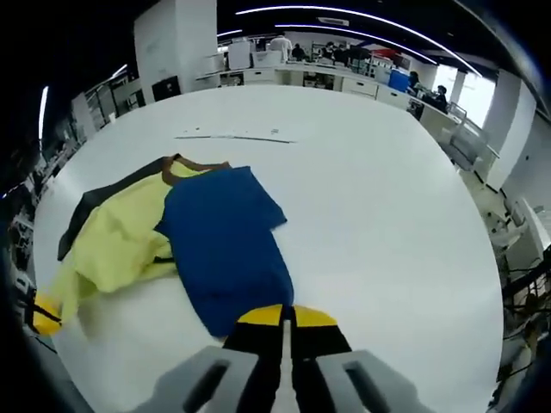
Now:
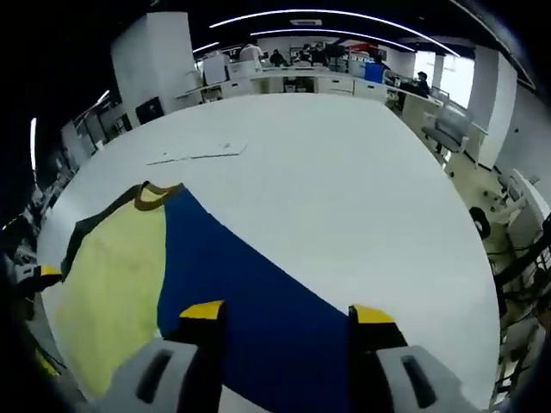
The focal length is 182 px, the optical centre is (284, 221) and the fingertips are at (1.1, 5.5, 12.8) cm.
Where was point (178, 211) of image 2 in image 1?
[219, 189]
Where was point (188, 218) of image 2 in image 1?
[230, 197]
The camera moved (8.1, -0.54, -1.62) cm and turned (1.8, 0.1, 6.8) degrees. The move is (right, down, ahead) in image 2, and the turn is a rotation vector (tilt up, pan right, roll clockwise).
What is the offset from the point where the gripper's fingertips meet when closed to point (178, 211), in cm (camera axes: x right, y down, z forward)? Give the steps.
Same point in image 1: (219, 189)
Lens distortion: too large to triangulate
Depth ≈ 23.4 cm
Right of the camera ≈ -15.5 cm
Down from the camera ≈ -1.5 cm
Offset = (right, down, depth) − fingertips = (-15.5, -1.5, 23.4) − (1.1, 5.5, 12.8) = (-16.6, -7.0, 10.6) cm
Is that point where the fingertips would close? no
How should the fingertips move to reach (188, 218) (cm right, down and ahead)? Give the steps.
Same point in image 1: (230, 197)
Lens distortion: too large to triangulate
Depth ≈ 22.3 cm
Right of the camera ≈ -13.0 cm
Down from the camera ≈ -0.4 cm
Offset = (right, down, depth) − fingertips = (-13.0, -0.4, 22.3) − (1.1, 5.5, 12.8) = (-14.1, -5.9, 9.5) cm
Is that point where the fingertips would close? no
